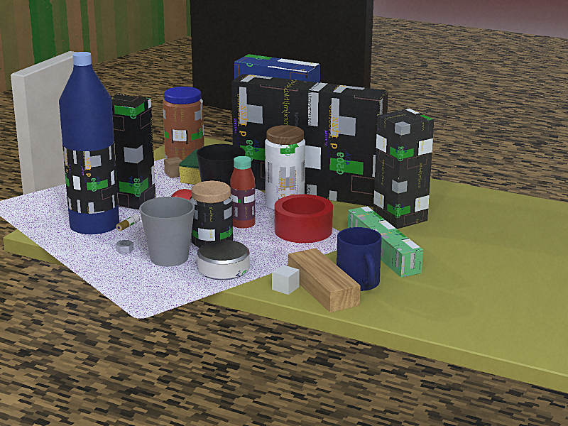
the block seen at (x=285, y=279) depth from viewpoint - 1.64 m
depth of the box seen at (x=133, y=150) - 1.90 m
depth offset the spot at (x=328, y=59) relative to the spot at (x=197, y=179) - 2.41 m
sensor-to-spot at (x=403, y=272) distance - 1.70 m
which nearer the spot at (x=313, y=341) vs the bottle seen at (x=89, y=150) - the bottle seen at (x=89, y=150)
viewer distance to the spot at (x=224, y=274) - 1.68 m
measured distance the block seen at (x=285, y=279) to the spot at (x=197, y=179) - 0.47 m
